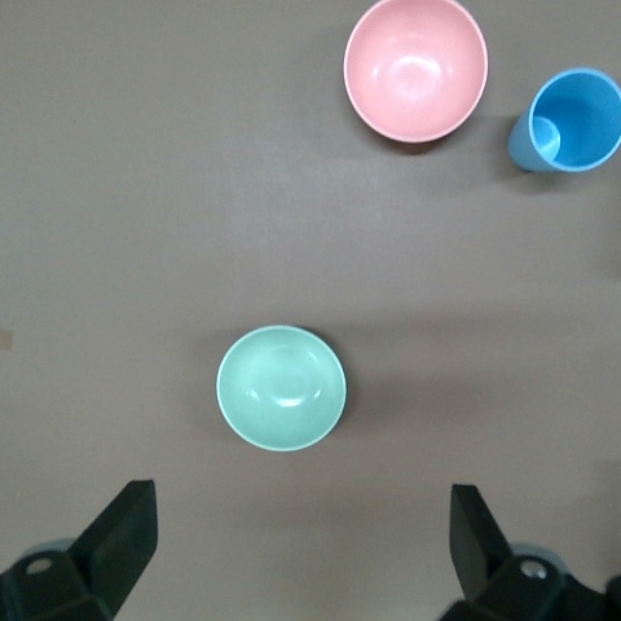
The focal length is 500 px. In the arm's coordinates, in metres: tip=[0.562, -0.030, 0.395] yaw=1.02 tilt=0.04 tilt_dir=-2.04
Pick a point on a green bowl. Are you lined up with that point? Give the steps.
Green bowl: pixel (281, 382)
Going straight down, the gripper lands at: (341, 323)
Gap right in the image ≈ -0.069 m
Gap up in the image ≈ -0.066 m
Image right, in the arm's axes = (cos(yaw), sin(yaw)) = (cos(1.02), sin(1.02)) = (0.523, 0.852)
Image up, in the arm's axes = (-sin(yaw), cos(yaw)) = (-0.852, 0.523)
Move = gap right · image right + gap up · image up = -0.069 · (0.523, 0.852) + (-0.066) · (-0.852, 0.523) = (0.020, -0.093) m
Target = tip + move = (0.562, -0.030) + (0.020, -0.093) = (0.582, -0.123) m
Distance to move = √(0.020² + (-0.093)²) = 0.095 m
Lined up (within 0.02 m)? 0.095 ≥ 0.02, so no
